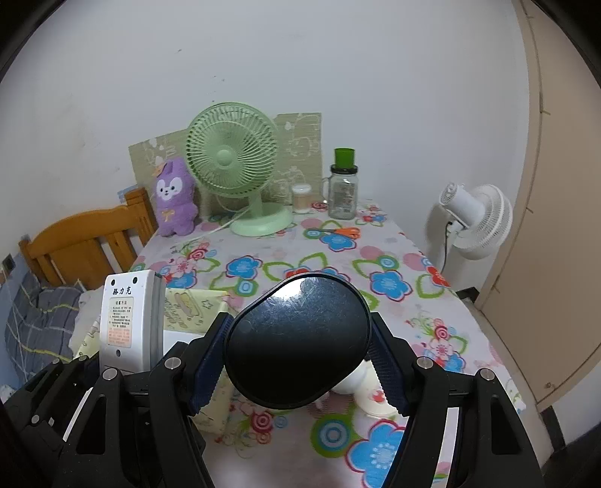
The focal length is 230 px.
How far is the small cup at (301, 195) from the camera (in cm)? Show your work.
Real size ~ 8.5 cm
Opposite edges: (301, 183), (301, 213)
Apparent size = 213 - 183 = 30 px
Depth = focal length * real size / apparent size = 230 * 8.5 / 30 = 65.2 cm
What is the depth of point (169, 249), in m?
0.539
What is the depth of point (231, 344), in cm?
9.7
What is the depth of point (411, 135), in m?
0.617
